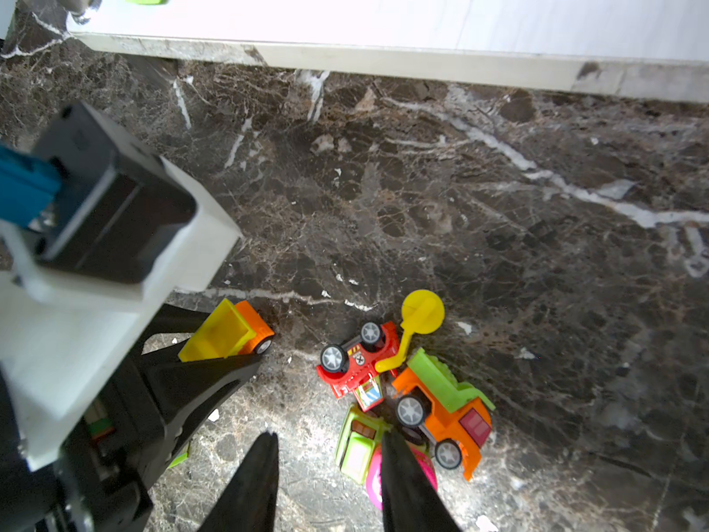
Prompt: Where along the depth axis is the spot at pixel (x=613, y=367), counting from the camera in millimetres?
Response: roughly 147 mm

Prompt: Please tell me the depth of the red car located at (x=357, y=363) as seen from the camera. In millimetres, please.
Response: roughly 148 mm

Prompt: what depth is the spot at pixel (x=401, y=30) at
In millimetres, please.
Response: roughly 123 mm

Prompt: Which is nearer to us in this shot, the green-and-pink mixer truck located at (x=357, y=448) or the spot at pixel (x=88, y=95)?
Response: the green-and-pink mixer truck located at (x=357, y=448)

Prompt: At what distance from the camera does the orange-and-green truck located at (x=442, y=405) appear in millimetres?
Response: roughly 138 mm

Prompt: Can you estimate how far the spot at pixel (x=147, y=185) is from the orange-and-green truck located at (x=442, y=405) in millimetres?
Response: roughly 138 mm

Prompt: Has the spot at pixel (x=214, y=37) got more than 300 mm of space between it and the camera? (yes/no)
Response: no

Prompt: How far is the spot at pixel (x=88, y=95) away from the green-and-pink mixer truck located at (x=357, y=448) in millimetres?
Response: roughly 391 mm

